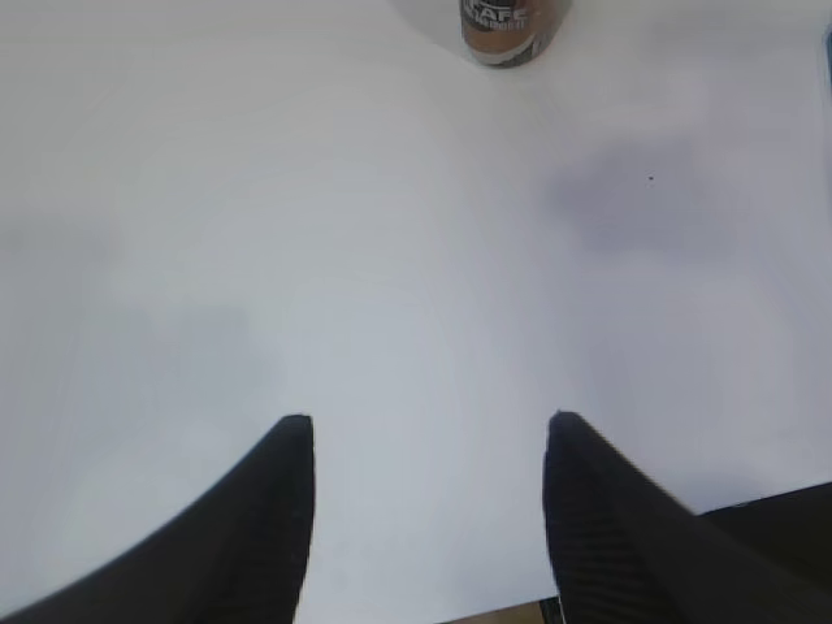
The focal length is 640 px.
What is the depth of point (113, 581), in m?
0.068
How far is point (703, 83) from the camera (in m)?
0.397
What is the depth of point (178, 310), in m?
0.411
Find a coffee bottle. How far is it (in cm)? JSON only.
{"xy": [507, 33], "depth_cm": 36.9}
